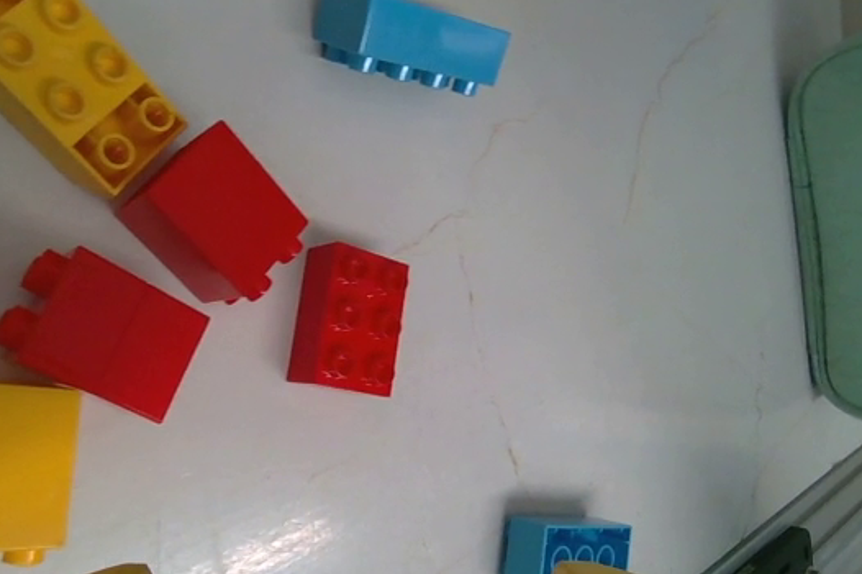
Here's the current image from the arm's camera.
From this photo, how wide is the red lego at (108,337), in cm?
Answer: 3.8 centimetres
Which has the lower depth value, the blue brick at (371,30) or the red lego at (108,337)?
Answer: the red lego
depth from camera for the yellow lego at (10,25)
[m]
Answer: 0.155 metres
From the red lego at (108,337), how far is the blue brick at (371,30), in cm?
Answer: 12.8 centimetres
